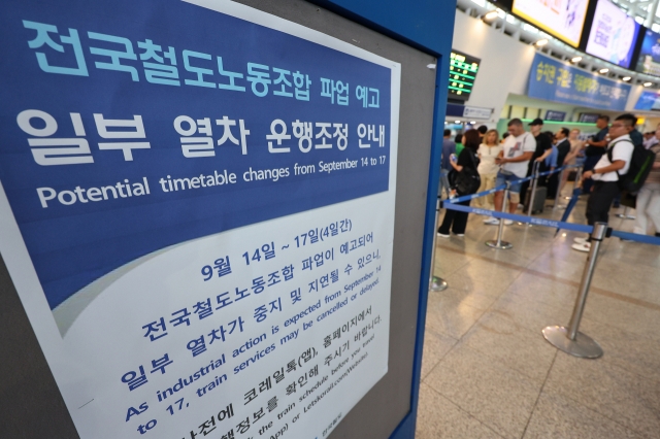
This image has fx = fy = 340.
> What's the camera's distance to the black backpack @ [634, 169]? I need it in feet.
~12.2 ft.
> Measure how far pixel [321, 102] and the queue barrier post @ [571, 332] are from each other. I need it in feet.
~9.3 ft.
> Distance of pixel [396, 47] from the lens? I need it in feet.
~4.6 ft.
> Distance from camera to the person wearing backpack @ [608, 175] minus distance to the queue barrier post @ [571, 332]: what is it? I need it in feet.
~3.6 ft.
> What is the depth value of pixel [196, 54]? I need it in feet.
~3.5 ft.
